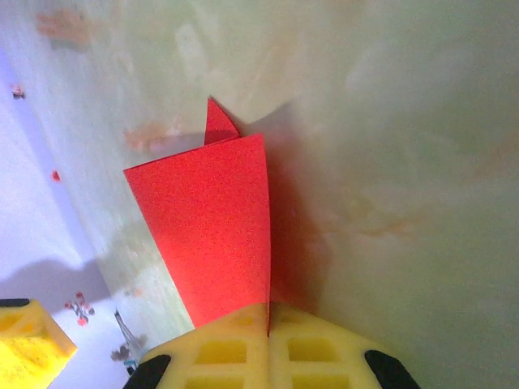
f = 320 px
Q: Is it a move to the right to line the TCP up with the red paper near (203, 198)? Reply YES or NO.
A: NO
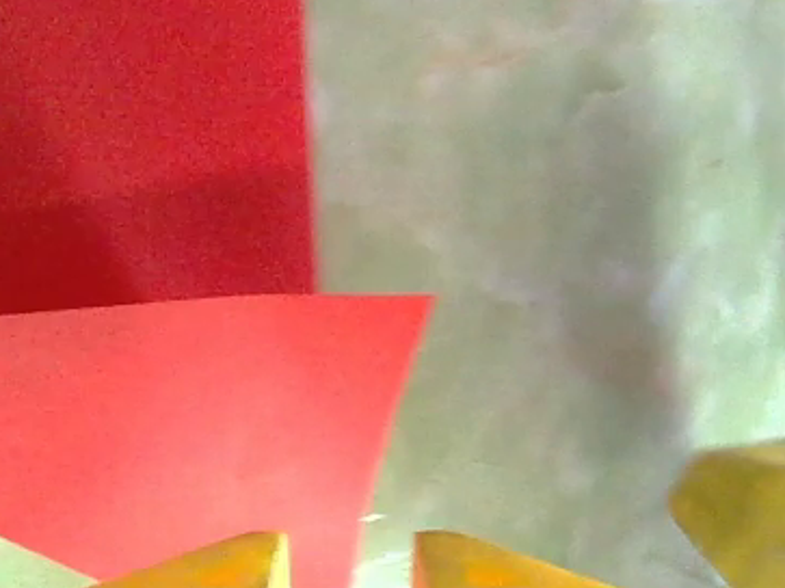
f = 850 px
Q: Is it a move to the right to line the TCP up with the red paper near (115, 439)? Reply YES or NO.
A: NO
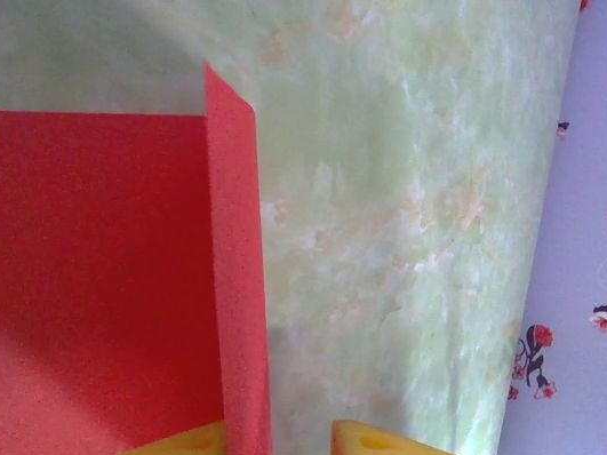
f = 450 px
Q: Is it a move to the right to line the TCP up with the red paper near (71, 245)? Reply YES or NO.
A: NO
